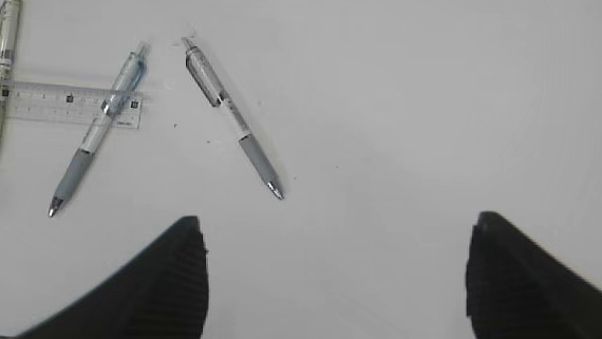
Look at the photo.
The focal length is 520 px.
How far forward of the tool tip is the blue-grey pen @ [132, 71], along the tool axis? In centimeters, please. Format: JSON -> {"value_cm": 29.3}
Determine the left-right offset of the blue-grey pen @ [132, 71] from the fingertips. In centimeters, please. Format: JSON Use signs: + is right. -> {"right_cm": -15.4}
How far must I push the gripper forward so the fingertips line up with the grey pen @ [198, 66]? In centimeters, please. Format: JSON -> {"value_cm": 29.2}
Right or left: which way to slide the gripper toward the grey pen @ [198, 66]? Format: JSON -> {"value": "left"}
